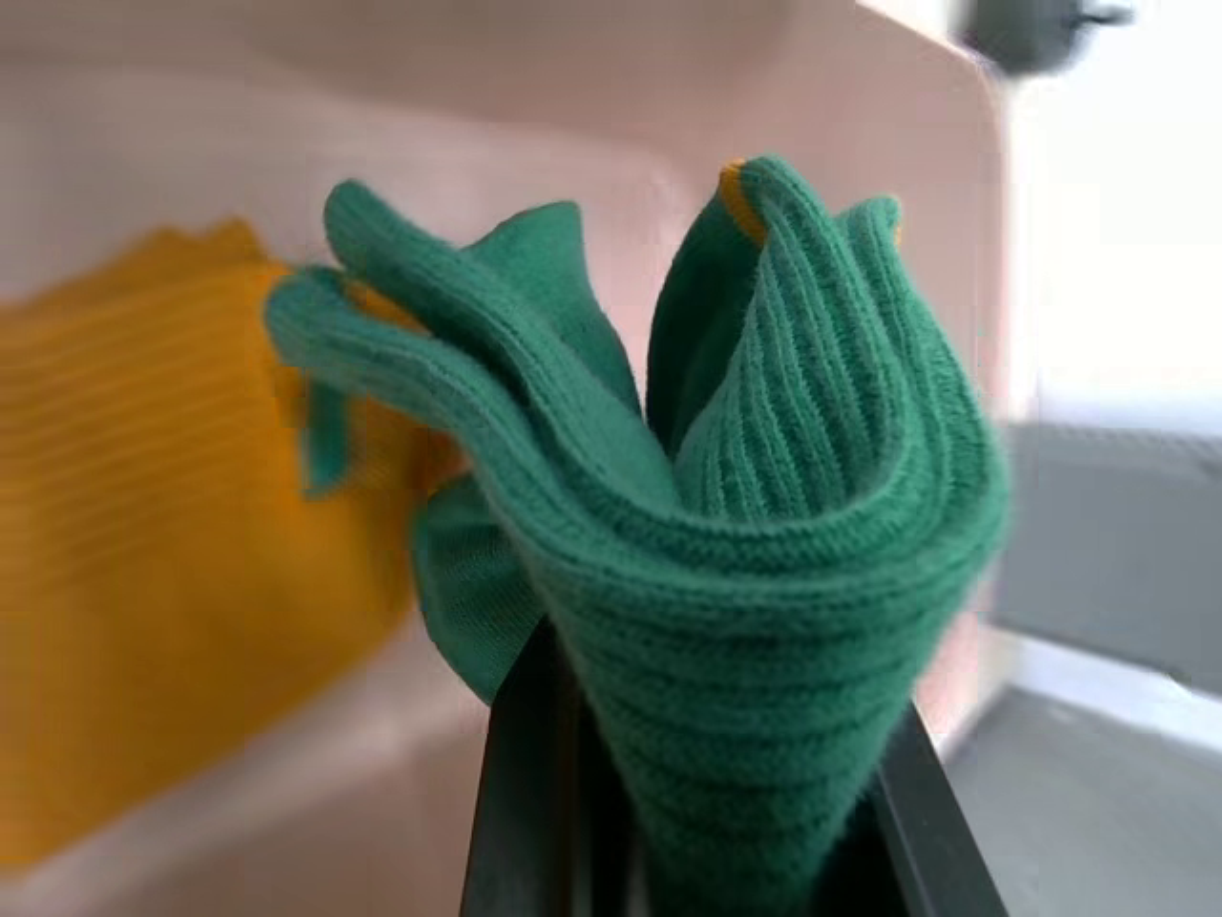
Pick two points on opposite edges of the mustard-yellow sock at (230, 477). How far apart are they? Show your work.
Real size ≈ 9.7 cm
Edges: (230, 222), (230, 751)
Apparent size = 751 − 222 = 529 px
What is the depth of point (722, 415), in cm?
6.5
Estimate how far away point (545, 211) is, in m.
0.117
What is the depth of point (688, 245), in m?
0.102
